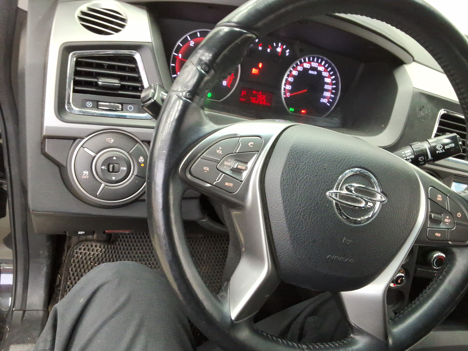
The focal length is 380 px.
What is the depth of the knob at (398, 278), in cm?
71.5
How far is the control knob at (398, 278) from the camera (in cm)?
71.5
